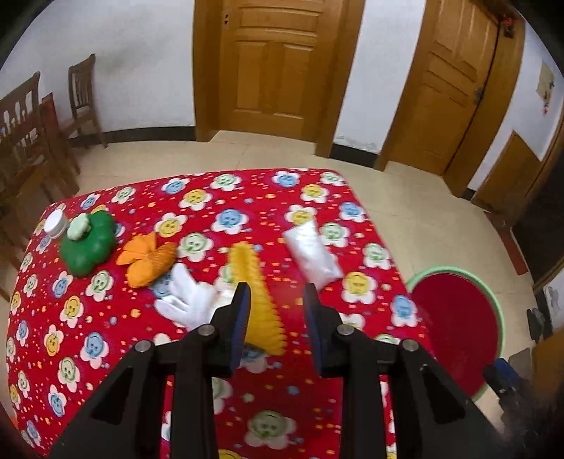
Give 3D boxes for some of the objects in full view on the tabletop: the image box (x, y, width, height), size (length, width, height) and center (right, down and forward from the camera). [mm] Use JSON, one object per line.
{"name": "white plastic packet", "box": [283, 220, 60, 71], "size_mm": [65, 34, 26], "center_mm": [29, 28, 213]}

